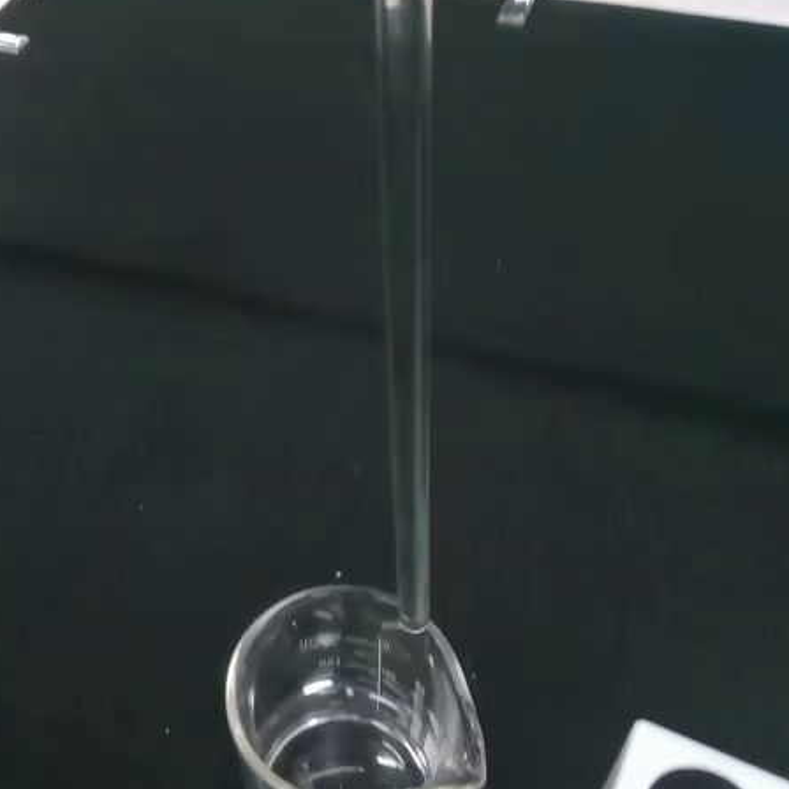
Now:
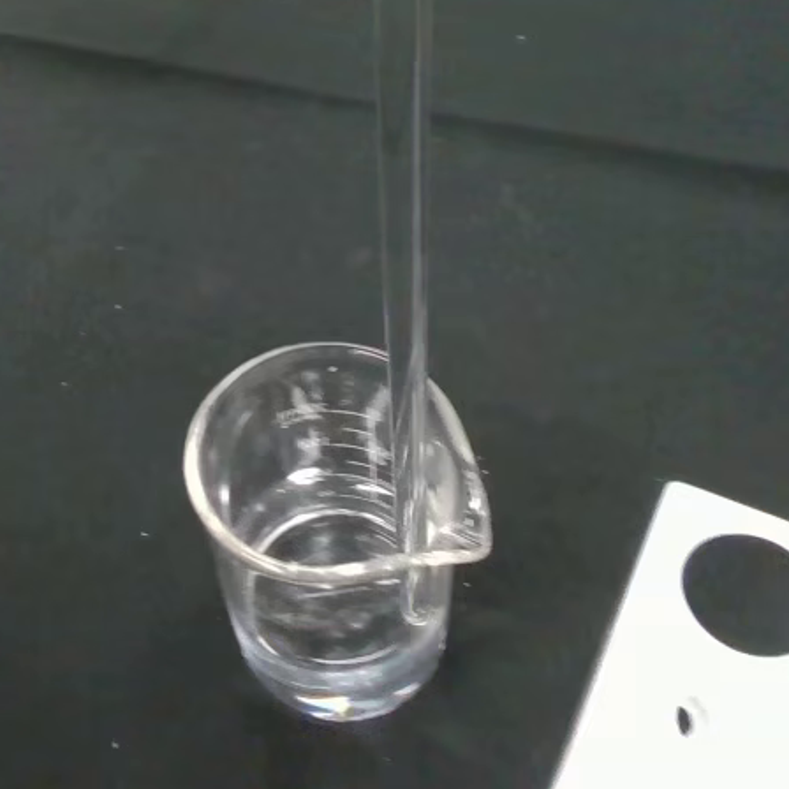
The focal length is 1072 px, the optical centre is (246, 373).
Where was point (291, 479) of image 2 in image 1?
[305, 691]
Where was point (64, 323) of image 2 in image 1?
[91, 524]
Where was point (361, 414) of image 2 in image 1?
[373, 643]
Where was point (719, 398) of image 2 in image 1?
[676, 614]
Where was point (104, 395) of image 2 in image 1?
[129, 596]
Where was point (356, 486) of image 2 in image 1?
[363, 696]
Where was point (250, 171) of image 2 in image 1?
[258, 383]
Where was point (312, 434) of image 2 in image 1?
[328, 658]
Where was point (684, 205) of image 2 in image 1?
[640, 430]
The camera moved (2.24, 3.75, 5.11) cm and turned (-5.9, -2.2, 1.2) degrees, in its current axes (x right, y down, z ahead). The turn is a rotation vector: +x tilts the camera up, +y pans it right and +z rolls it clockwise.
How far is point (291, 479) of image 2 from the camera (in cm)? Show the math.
Match in image 1: (305, 691)
Lens distortion: small
Corrected for the turn = (305, 691) rotated by (5.9, 2.2, -1.2) degrees = (350, 573)
Disparity in y = 573 − 479 = 94 px
Pixels from centre = 573 − 373 = 200 px
Depth = (focal length × move down − pixels from centre × move ahead) ÷ disparity = (1072 × 3.75 − 200 × 5.11) ÷ 94 = (4020 − 1022) ÷ 94 = 2998 ÷ 94 = 31.9 cm
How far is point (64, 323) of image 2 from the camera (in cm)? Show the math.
Match in image 1: (91, 524)
Lens distortion: small
Corrected for the turn = (91, 524) rotated by (5.9, 2.2, -1.2) degrees = (136, 415)
Disparity in y = 415 − 323 = 92 px
Pixels from centre = 415 − 373 = 42 px
Depth = (focal length × move down − pixels from centre × move ahead) ÷ disparity = (1072 × 3.75 − 42 × 5.11) ÷ 92 = (4020 − 214.62) ÷ 92 = 3805.38 ÷ 92 = 41.4 cm
